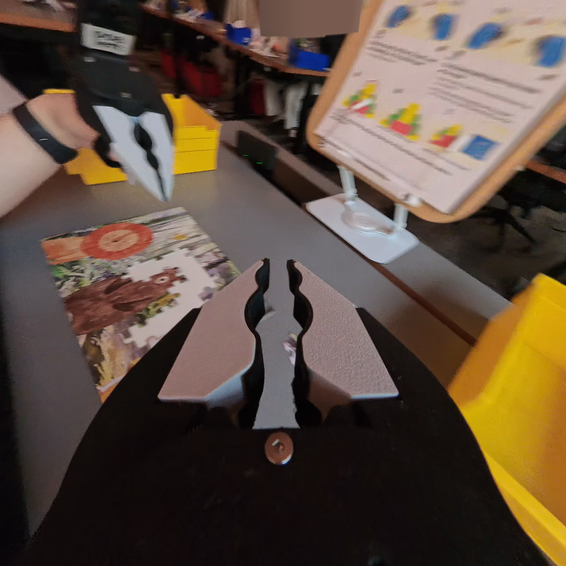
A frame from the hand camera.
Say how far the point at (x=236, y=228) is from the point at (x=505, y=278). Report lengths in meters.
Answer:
2.158 m.
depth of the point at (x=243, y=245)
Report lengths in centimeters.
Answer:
42.9 cm.
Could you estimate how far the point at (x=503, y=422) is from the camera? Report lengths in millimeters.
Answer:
297 mm.
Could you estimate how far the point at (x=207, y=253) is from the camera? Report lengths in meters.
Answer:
0.400 m.
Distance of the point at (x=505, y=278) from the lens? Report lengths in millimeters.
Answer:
1750 mm.
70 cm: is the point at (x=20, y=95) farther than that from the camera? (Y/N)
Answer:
Y.
